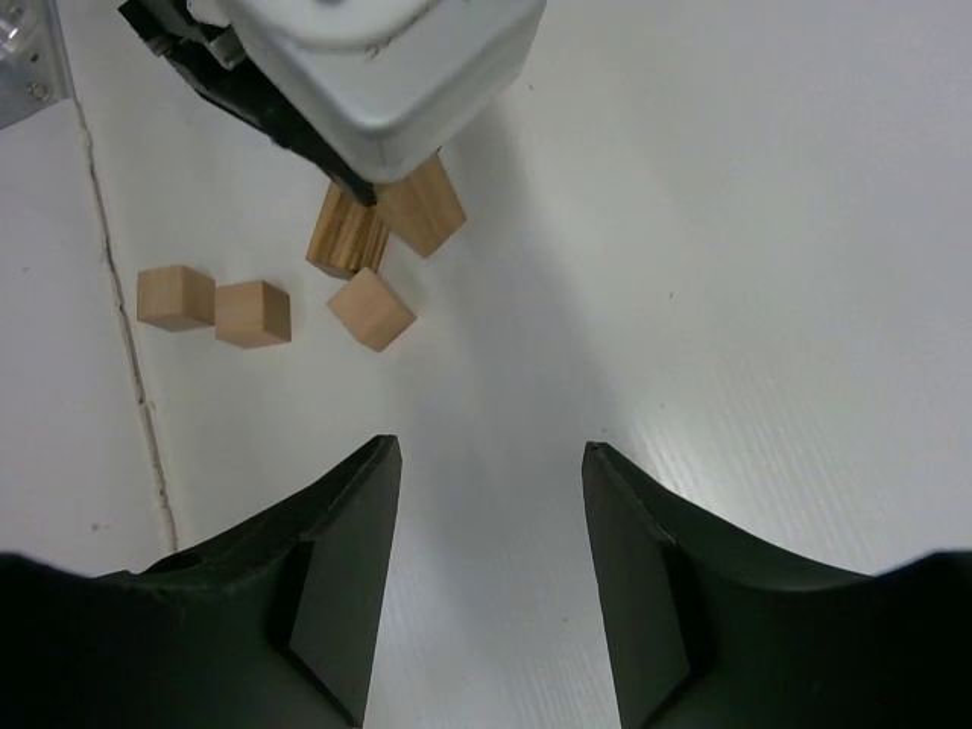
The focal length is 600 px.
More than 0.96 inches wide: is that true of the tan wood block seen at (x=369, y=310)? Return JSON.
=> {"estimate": true}
